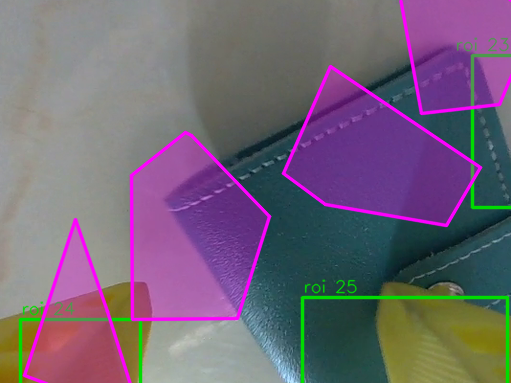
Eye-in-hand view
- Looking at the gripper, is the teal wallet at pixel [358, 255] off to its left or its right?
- To center on the teal wallet at pixel [358, 255], the arm must translate right.
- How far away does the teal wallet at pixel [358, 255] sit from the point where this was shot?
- In camera coordinates, the teal wallet at pixel [358, 255] has a depth of 9.2 cm.
